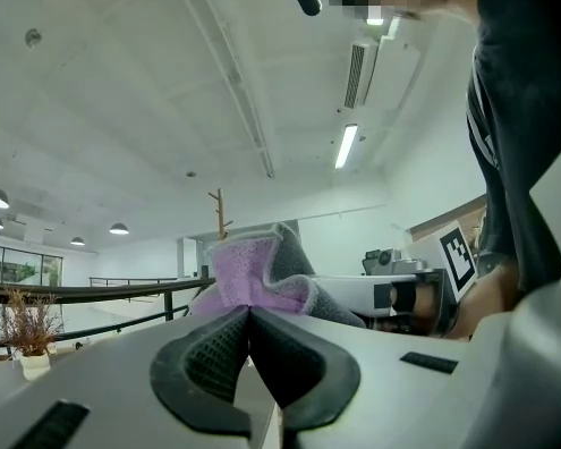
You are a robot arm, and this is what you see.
**Question:** Say how far the spot at pixel (366, 236) is from the spot at pixel (312, 296). [feet]
**Answer:** Somewhere around 14.7 feet.

**Question:** Estimate depth: the spot at pixel (99, 238). [feet]
**Answer:** It's 14.2 feet away.

**Question:** I'd like the distance from the camera to the spot at pixel (184, 272). [feet]
**Answer:** It's about 15.3 feet away.

**Question:** If you measured from the camera, would the spot at pixel (136, 260) or the spot at pixel (181, 145) be closer?
**Answer:** The spot at pixel (181, 145) is in front.

